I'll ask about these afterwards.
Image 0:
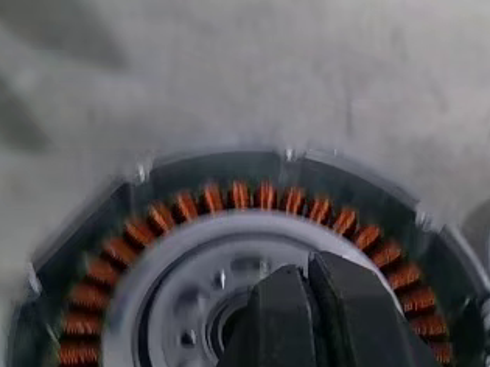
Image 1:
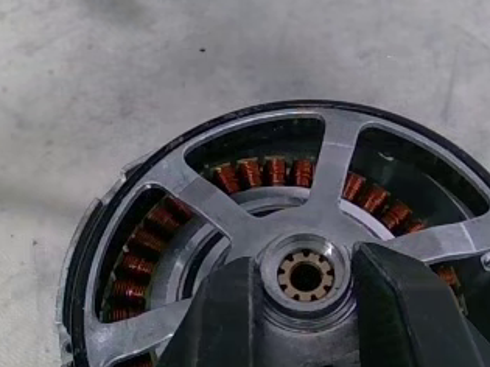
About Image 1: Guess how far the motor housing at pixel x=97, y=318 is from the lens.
11.0 centimeters

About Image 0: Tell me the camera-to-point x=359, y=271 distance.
8.5 centimeters

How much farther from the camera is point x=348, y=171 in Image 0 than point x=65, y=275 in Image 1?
3.0 centimeters

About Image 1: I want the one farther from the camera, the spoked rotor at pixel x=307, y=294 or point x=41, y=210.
Point x=41, y=210

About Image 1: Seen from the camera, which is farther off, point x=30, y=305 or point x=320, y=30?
Point x=320, y=30

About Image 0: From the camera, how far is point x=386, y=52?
21.4 centimeters

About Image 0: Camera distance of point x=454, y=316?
13.2 centimeters

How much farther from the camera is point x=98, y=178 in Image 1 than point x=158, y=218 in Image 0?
3.0 centimeters

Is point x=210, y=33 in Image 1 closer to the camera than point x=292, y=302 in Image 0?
Nope

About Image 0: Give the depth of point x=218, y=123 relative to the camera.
18.8 centimeters

